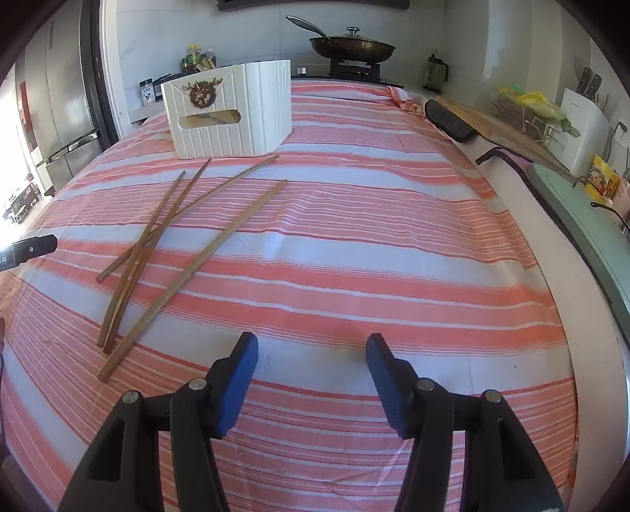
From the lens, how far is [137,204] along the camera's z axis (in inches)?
8.65

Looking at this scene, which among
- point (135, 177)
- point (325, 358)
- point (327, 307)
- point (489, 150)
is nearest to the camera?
point (325, 358)

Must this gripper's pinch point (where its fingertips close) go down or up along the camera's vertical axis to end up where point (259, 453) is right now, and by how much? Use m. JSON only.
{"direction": "down", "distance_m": 0.048}

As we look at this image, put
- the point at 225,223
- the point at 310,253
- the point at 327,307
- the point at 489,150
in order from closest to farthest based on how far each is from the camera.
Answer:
the point at 327,307 < the point at 310,253 < the point at 225,223 < the point at 489,150

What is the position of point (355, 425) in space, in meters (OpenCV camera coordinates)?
(0.021, 0.073, 0.097)

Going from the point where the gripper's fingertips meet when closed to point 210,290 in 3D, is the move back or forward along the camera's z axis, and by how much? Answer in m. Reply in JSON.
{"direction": "forward", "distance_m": 0.019}

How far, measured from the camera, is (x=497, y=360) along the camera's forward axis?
110 mm

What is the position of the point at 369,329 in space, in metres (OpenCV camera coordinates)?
(0.033, 0.032, 0.132)

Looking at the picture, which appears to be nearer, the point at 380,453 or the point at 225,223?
the point at 380,453

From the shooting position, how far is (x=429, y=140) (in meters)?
0.331

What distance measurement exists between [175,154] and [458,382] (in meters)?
0.434

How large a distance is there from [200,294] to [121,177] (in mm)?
312

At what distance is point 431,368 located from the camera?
11.4 centimetres

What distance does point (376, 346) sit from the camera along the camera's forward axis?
0.104m

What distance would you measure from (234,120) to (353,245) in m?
0.215

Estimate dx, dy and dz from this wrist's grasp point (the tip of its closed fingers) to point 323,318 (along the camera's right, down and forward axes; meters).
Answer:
(0.006, -0.010, 0.007)

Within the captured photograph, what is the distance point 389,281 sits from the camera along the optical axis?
0.502ft

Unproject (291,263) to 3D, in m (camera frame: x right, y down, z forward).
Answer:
(-0.013, -0.006, 0.163)

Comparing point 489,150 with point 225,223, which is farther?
point 489,150

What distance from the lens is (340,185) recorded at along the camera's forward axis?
0.226 meters

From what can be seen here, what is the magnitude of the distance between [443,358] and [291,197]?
0.584ft

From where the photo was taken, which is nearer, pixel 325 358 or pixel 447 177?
pixel 325 358

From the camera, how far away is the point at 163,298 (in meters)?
0.142

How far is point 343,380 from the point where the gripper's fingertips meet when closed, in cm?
2.8

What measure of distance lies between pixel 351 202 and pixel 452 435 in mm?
193

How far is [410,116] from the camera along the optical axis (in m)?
0.448

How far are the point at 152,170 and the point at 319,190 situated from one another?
0.845 ft
